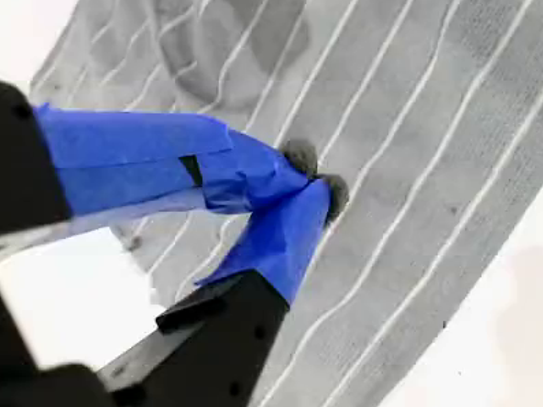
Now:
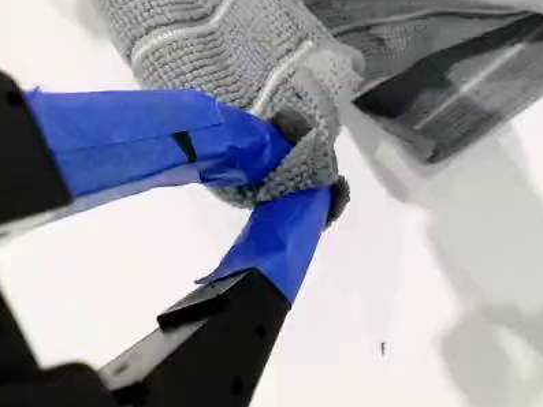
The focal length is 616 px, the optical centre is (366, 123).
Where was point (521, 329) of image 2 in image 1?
out of view
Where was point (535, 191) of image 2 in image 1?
out of view
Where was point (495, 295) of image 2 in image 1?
out of view
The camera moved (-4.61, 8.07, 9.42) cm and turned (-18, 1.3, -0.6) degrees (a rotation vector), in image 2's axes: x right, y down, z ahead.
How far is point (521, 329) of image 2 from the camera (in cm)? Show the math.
Match in image 1: out of view, so can't triangulate
Depth by eye: about 20.6 cm
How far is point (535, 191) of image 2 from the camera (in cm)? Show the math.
Match in image 1: out of view, so can't triangulate
Depth by eye: about 20.0 cm
